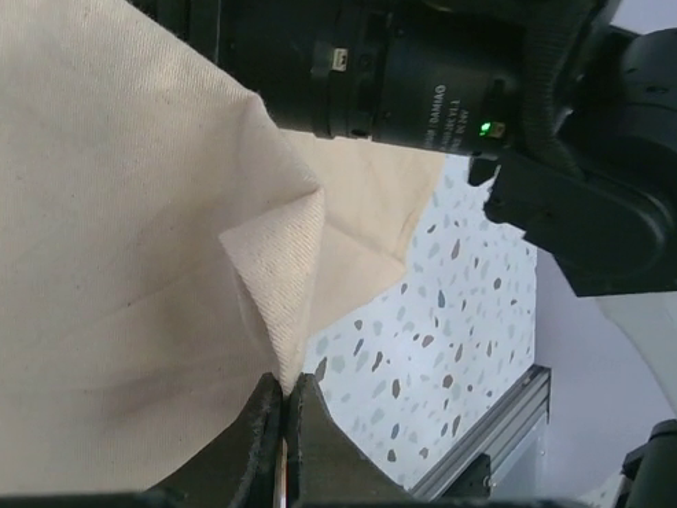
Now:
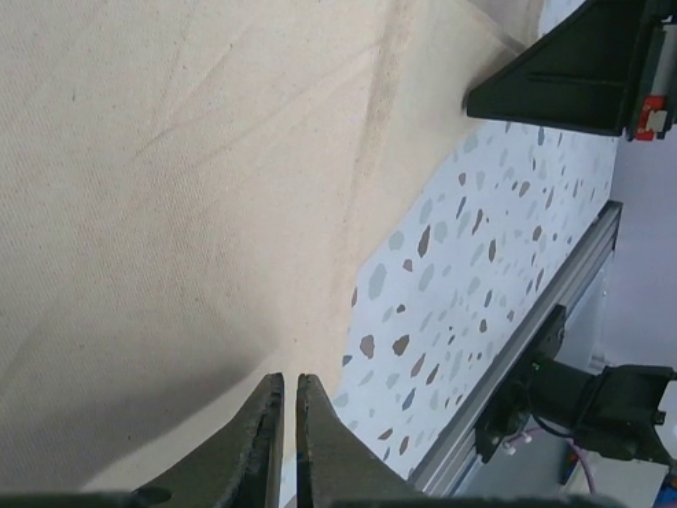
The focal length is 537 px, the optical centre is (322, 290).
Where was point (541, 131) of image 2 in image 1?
[441, 296]
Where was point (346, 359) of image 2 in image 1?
hidden
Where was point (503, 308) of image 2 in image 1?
[414, 443]
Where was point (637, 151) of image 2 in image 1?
[556, 323]
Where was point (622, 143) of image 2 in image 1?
[541, 316]
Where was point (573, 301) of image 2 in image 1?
[504, 452]
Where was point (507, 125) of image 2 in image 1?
[402, 288]
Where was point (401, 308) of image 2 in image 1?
hidden
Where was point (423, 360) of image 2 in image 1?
hidden
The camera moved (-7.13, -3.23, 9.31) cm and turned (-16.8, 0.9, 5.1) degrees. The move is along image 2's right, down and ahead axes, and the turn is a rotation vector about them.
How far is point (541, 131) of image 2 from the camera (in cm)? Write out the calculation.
Match in image 1: (441, 296)
Lens distortion: small
Corrected for the turn = (441, 296) rotated by (16.8, -0.9, -5.1) degrees = (430, 124)
Shift in x = 430 - 541 = -111 px
Pixels from centre = 430 - 322 = 108 px
Depth = (focal length * move right - pixels from centre * move ahead) / shift = (537 * (-7.13) - 108 * 9.31) / (-111) = (-3828.81 - 1005.48) / (-111) = -4834.29 / (-111) = 43.6 cm
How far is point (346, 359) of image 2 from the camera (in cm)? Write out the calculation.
Match in image 1: hidden, so can't triangulate
Estimated depth: about 30.4 cm
